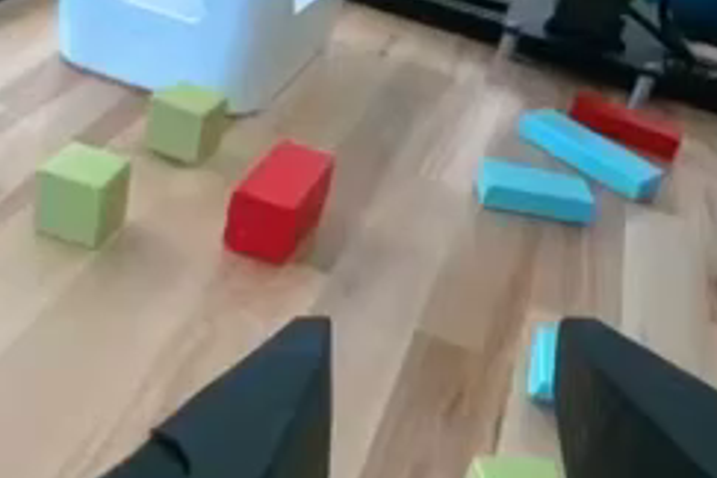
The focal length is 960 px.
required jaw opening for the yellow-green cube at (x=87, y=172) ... 3.4cm.
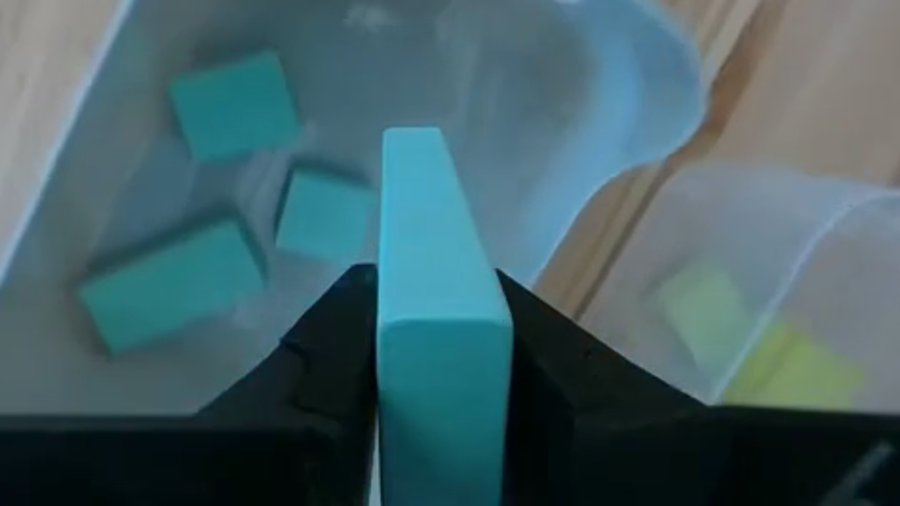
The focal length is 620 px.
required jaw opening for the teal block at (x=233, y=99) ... 3.7cm.
